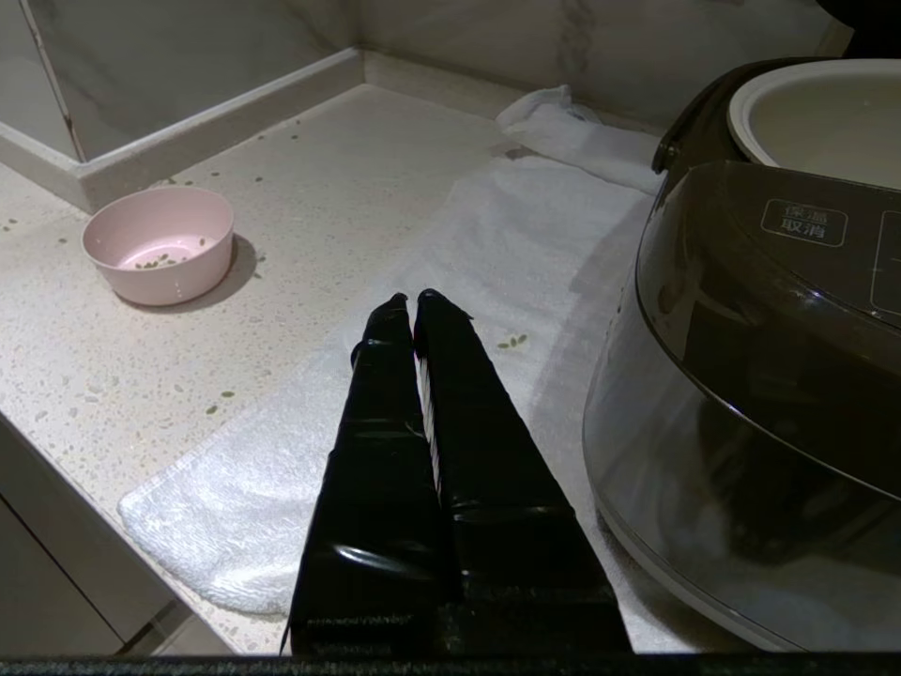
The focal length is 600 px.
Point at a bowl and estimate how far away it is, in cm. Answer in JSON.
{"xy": [158, 233], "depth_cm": 53.1}
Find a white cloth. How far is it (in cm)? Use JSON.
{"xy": [525, 250], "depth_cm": 50.7}
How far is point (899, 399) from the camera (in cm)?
15.4
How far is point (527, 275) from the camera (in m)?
0.483
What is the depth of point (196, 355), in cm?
43.9
